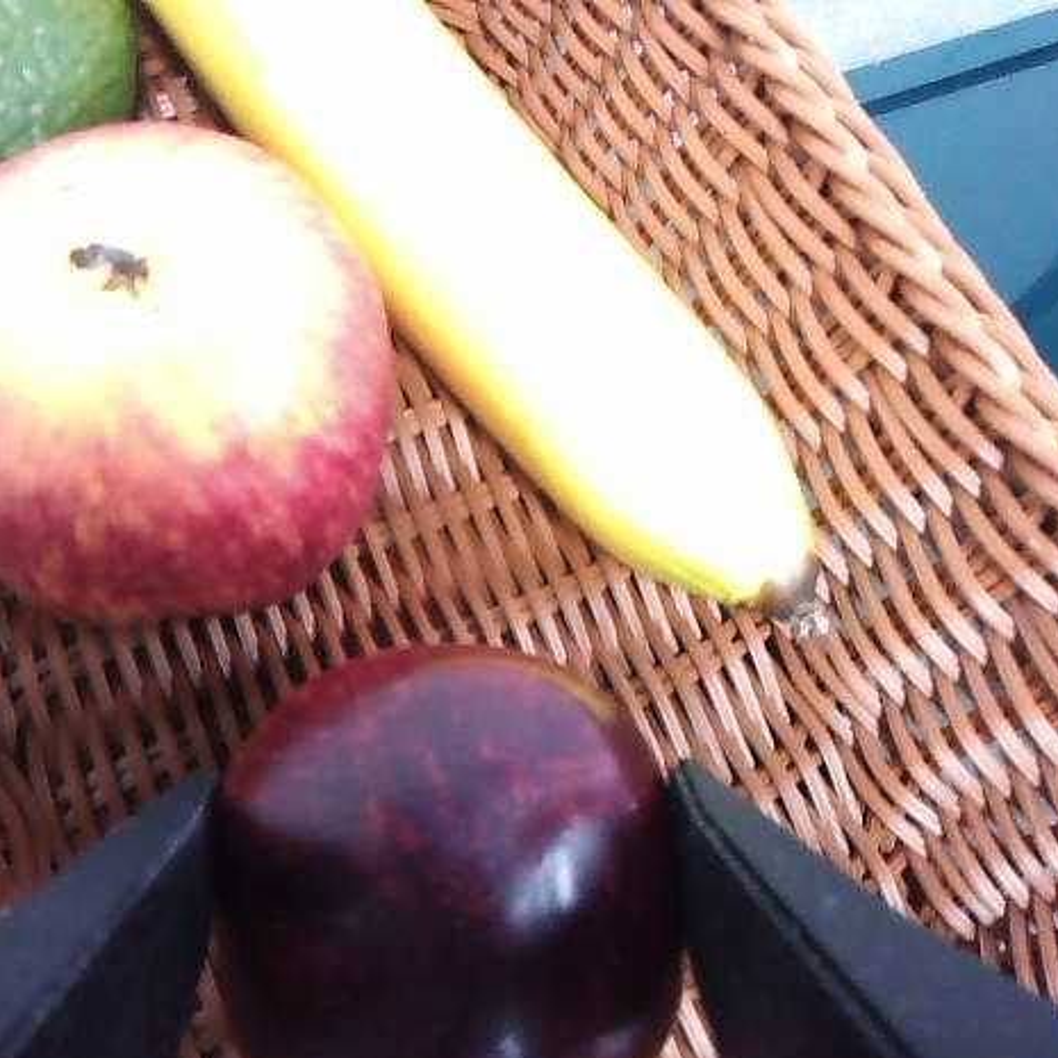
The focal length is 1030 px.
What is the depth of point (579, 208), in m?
0.17
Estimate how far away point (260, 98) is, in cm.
17.7
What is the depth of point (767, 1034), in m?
0.09
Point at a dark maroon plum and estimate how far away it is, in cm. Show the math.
Pixel: (444, 881)
Endpoints: (217, 869), (670, 869)
Apparent span = 670 - 217 = 453 px
True span ≈ 4.7 cm
Distance = focal length * true span / apparent span = 1030 * 4.7 / 453 = 10.7 cm
